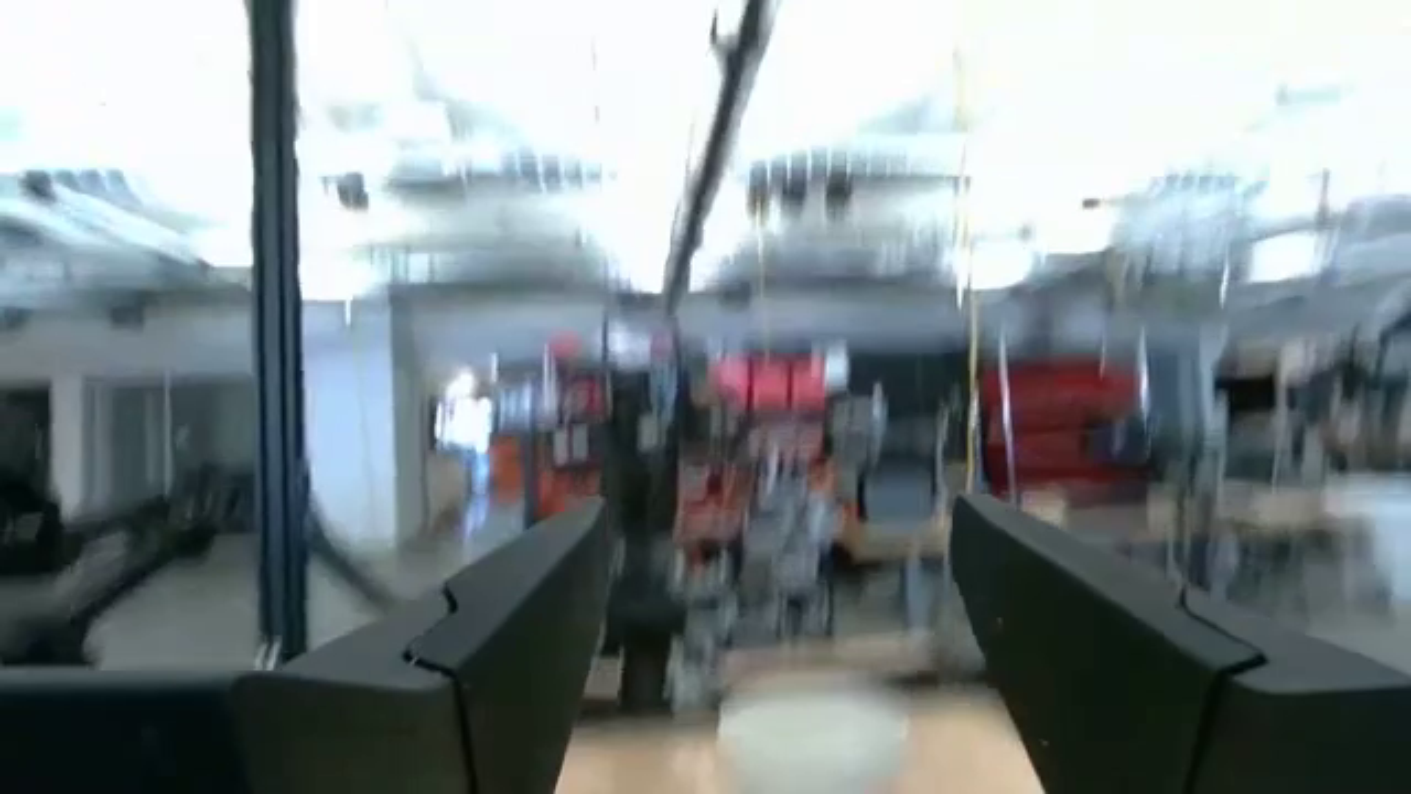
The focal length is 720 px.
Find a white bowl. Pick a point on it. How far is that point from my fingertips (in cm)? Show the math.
Where the fingertips would meet: pixel (778, 523), depth ≈ 10.9 cm
White bowl: pixel (810, 737), depth ≈ 59.7 cm
Ahead = object depth − fingertip depth = 59.7 − 10.9 = 48.8 cm
Right of the fingertips ≈ 7.4 cm
Down from the fingertips ≈ 26.4 cm
Total distance = √(ahead² + right² + down²) = √(48.8² + 7.4² + 26.4²) = 56.0 cm
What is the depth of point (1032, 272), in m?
4.55
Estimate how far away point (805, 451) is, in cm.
237.5
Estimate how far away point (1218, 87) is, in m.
3.32
